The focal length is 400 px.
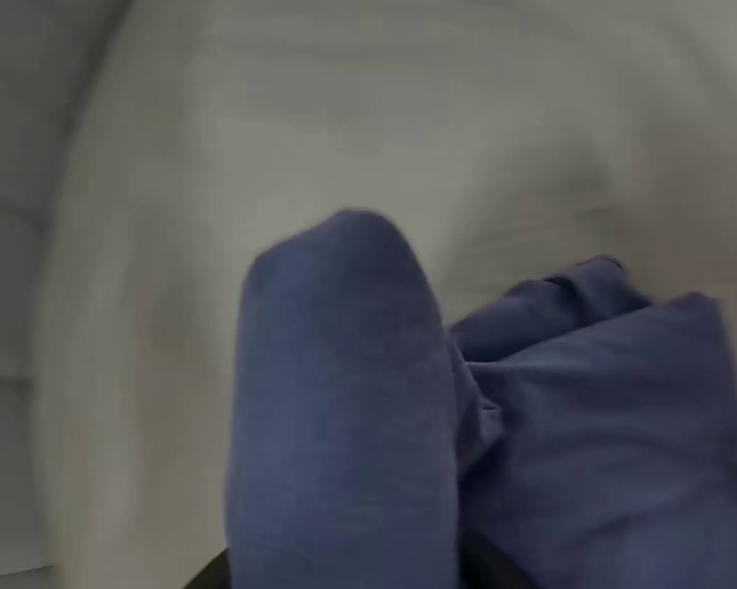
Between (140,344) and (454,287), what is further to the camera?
(140,344)

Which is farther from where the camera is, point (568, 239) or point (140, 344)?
point (140, 344)

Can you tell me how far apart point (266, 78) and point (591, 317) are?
0.844 feet

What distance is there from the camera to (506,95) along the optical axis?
0.190 meters

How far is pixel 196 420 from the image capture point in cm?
20.0

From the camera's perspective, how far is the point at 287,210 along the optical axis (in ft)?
0.707

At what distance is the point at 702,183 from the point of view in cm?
14.4

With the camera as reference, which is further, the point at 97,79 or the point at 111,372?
the point at 97,79

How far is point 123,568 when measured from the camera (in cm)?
19.5

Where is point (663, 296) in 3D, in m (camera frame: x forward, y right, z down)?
(0.140, 0.124, -0.002)

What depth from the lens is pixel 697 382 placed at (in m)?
0.126

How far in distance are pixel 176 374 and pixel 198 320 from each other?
35mm

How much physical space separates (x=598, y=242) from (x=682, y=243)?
1.60 inches

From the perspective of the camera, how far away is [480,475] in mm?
140

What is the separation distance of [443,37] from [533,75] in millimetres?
65

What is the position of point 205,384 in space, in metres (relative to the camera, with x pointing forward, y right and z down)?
(0.203, -0.089, 0.048)

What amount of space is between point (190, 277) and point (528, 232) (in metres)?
0.190

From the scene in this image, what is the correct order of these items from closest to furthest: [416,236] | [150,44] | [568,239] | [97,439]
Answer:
[568,239] < [416,236] < [97,439] < [150,44]

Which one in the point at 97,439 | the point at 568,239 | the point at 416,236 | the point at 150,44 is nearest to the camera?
the point at 568,239

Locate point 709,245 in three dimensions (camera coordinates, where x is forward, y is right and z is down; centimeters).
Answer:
(13.6, 15.1, -2.6)

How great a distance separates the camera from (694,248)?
0.455 feet

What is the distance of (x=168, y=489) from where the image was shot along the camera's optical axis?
196 mm

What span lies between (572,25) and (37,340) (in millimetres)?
472
